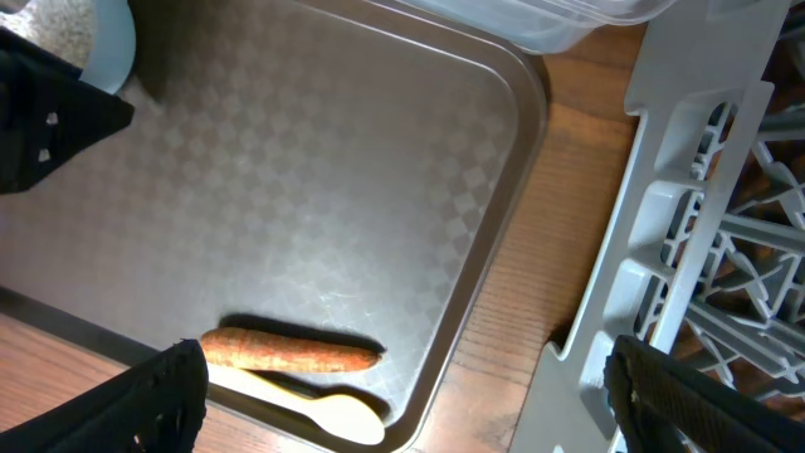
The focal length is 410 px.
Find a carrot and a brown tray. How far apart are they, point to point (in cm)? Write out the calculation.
Carrot: pixel (249, 350), depth ≈ 27.7 cm
Brown tray: pixel (297, 195), depth ≈ 28.0 cm
Gap in the image plane ≈ 11.0 cm
Depth gap = 28.0 - 27.7 = 0.3 cm
Distance = sqrt(gap in the image plane^2 + depth gap^2) = sqrt(11.0^2 + 0.3^2) = 11.0 cm
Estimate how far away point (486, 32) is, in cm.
24.2
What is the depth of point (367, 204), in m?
0.274
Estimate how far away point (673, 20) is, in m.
0.210
